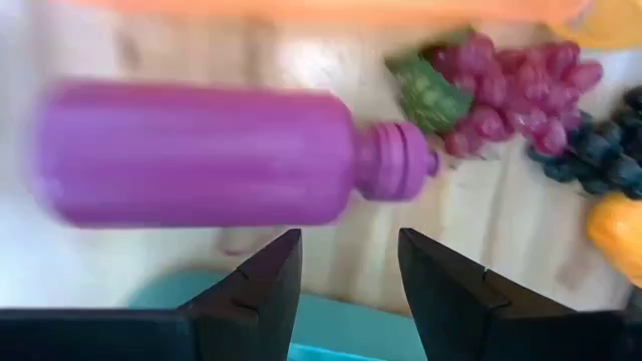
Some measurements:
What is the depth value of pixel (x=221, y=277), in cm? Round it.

Maybe 21 cm.

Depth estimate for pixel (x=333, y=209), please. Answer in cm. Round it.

Roughly 16 cm.

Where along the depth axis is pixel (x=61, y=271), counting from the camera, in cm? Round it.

I'd estimate 20 cm.

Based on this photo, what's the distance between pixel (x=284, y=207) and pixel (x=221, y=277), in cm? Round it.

It comes to 10 cm.

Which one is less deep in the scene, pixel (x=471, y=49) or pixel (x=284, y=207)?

The nearer one is pixel (x=284, y=207).

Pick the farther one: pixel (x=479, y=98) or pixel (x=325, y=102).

Pixel (x=479, y=98) lies farther out.

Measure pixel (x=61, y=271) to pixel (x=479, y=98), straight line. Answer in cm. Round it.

It's about 28 cm.

